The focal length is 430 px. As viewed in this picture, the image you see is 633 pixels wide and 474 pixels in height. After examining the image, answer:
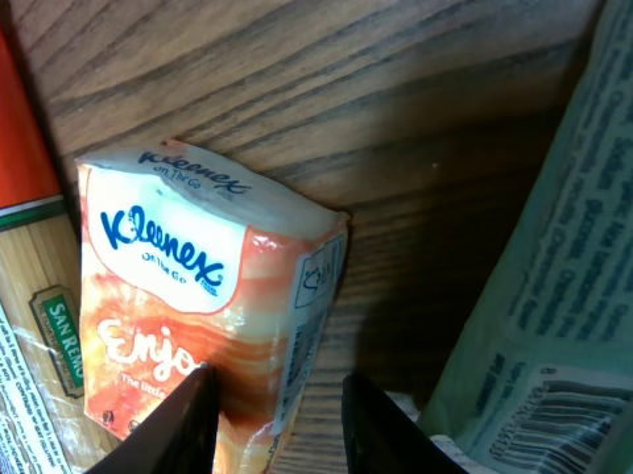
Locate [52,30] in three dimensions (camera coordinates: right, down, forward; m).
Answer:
(-0.071, -0.055, 0.108)

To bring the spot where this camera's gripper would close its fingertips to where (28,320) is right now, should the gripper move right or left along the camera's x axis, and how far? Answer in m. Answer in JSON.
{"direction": "left", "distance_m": 0.071}

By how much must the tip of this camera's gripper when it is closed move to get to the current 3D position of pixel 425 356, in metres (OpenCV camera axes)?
(0.032, -0.008, 0.001)

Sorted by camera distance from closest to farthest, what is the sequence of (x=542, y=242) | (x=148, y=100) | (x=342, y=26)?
(x=542, y=242)
(x=342, y=26)
(x=148, y=100)

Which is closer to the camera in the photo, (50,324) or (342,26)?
(342,26)

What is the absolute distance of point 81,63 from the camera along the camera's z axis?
107 mm

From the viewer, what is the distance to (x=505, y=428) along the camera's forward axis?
0.070 metres

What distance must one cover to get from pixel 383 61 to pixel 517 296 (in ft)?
0.158

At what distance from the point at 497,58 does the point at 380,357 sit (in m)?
0.065

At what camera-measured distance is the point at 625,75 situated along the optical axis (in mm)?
47

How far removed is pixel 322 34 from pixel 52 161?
9.1cm

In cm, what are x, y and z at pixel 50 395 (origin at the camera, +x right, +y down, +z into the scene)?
(-7.6, 4.5, 11.5)

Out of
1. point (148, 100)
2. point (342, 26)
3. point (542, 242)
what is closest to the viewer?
point (542, 242)

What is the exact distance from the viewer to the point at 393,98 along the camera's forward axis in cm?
8.2

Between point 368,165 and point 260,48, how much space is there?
1.32 inches

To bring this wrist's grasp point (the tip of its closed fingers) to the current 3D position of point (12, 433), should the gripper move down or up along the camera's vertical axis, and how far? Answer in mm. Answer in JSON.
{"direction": "down", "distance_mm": 24}

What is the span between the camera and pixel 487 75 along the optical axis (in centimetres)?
7.5

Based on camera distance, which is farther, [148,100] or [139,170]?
[148,100]

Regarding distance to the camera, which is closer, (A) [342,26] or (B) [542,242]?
(B) [542,242]

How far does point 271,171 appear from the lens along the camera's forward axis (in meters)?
0.096

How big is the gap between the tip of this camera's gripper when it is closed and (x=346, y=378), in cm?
1.5

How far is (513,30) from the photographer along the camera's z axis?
72mm

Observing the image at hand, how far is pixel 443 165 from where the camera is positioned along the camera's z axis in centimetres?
8.2

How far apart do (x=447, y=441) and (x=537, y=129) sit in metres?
0.056

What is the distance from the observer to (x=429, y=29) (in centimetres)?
7.6

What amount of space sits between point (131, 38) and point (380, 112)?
0.064 m

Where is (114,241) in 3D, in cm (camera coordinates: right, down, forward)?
(-4.2, 0.1, 8.6)
